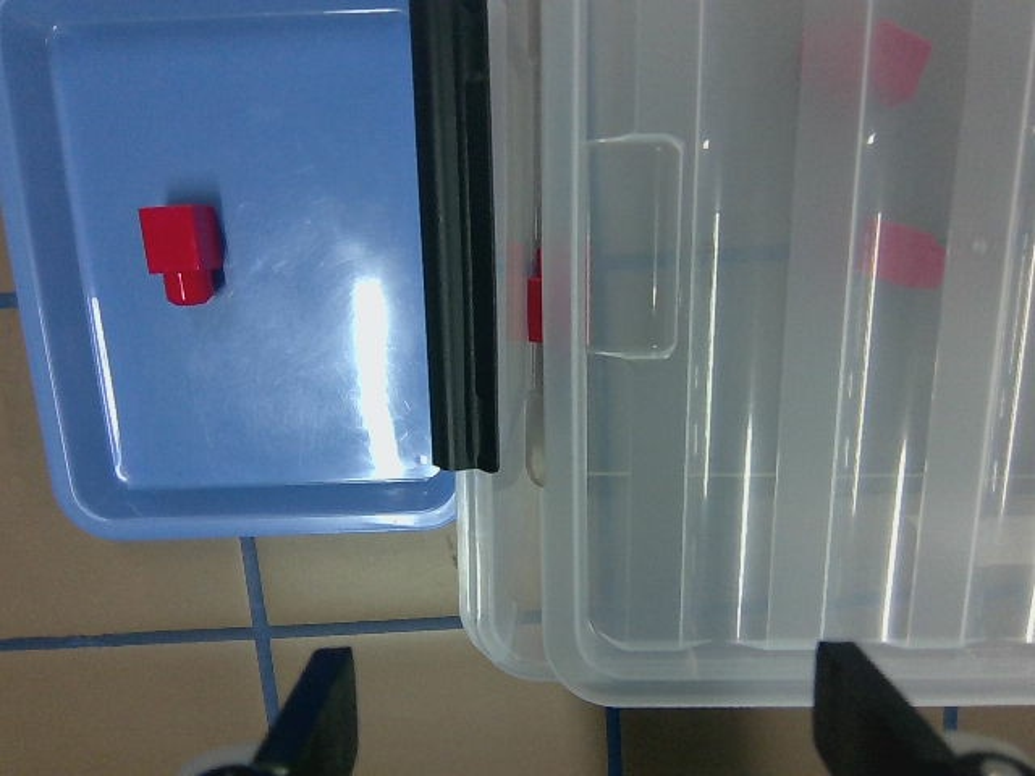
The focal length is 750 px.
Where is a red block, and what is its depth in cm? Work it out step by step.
Location: (181, 233)
Opposite edges: (178, 206), (187, 304)
Size in the image = sqrt((187 - 178)^2 + (304 - 206)^2) = 98 px
Real size ≈ 5.7 cm
Distance from the camera = focal length * real size / size in the image = 750 * 5.7 / 98 = 43.6 cm
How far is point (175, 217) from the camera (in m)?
0.427
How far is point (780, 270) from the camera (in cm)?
45.8
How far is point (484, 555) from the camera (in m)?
0.319
